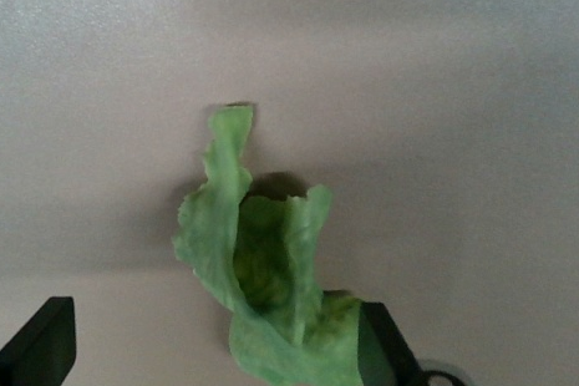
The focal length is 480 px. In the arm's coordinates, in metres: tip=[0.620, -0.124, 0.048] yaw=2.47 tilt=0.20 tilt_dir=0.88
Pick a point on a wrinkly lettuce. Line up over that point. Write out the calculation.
Wrinkly lettuce: pixel (248, 245)
Where the gripper would land: (220, 294)
Error right in the image: about 0.011 m
Error up in the image: about 0.010 m
Image right, in the arm's axes = (cos(yaw), sin(yaw)) = (cos(2.47), sin(2.47)) = (-0.783, 0.622)
Image up, in the arm's axes = (-sin(yaw), cos(yaw)) = (-0.622, -0.783)
Move = error right * image right + error up * image up = 0.011 * (-0.783, 0.622) + 0.010 * (-0.622, -0.783) = (-0.015, -0.001) m
Goal = tip + move = (0.620, -0.124) + (-0.015, -0.001) = (0.605, -0.125) m
Length of the move = sqrt((-0.015)^2 + (-0.001)^2) = 0.015 m
Already lined up (within 0.02 m)? 0.015 < 0.02, so yes
